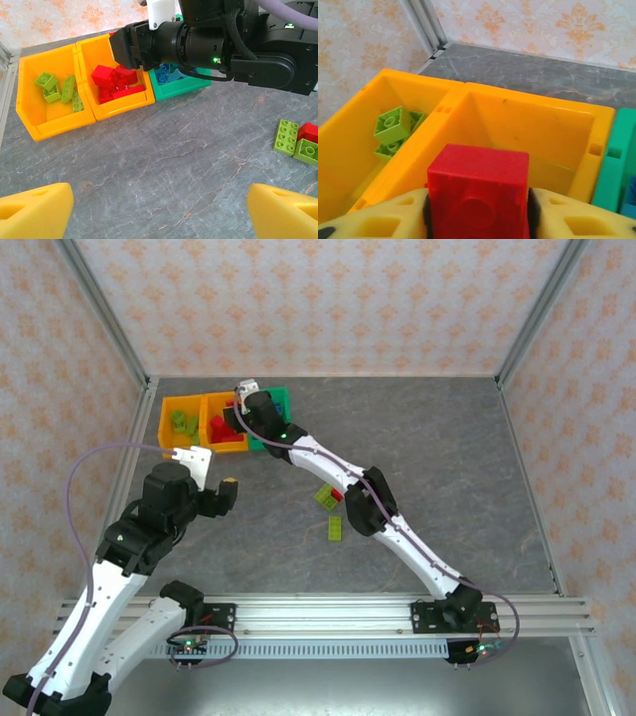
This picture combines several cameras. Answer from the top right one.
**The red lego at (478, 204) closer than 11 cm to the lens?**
yes

